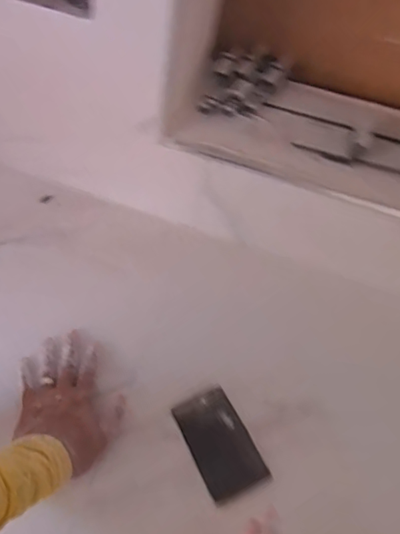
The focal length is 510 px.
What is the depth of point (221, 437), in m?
0.579
